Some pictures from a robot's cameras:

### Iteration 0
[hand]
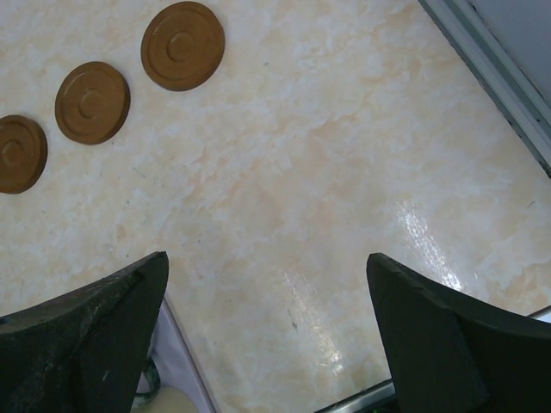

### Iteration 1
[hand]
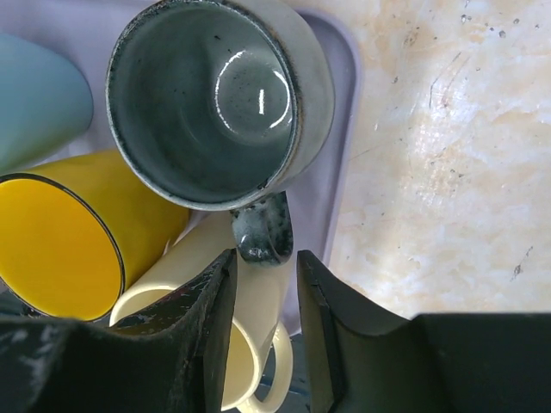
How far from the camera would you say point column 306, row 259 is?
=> 4.9 inches.
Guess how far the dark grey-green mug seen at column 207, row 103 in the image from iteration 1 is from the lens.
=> 7.6 inches.
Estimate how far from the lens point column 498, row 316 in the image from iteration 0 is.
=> 3.0 inches.
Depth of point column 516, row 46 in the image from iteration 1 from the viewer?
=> 6.7 inches.
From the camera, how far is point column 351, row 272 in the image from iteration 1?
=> 9.4 inches.
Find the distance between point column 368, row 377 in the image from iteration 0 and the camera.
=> 13.1 inches.
